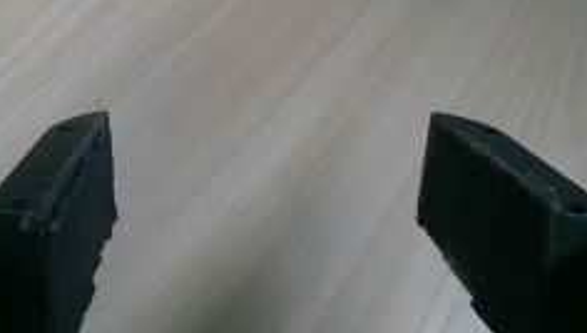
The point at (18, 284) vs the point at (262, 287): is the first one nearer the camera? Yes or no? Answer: Yes
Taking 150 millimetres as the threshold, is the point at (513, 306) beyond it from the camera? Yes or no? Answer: No
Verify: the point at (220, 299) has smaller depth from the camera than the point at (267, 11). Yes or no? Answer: Yes
